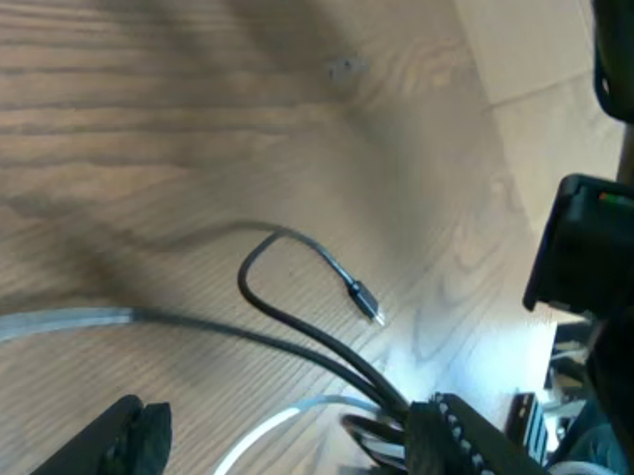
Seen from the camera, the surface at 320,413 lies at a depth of 34 cm.
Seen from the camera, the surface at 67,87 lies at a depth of 24 cm.
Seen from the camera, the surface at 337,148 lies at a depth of 45 cm.
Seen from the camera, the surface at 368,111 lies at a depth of 52 cm.
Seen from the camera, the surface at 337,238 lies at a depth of 41 cm.
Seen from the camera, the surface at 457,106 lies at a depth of 79 cm.
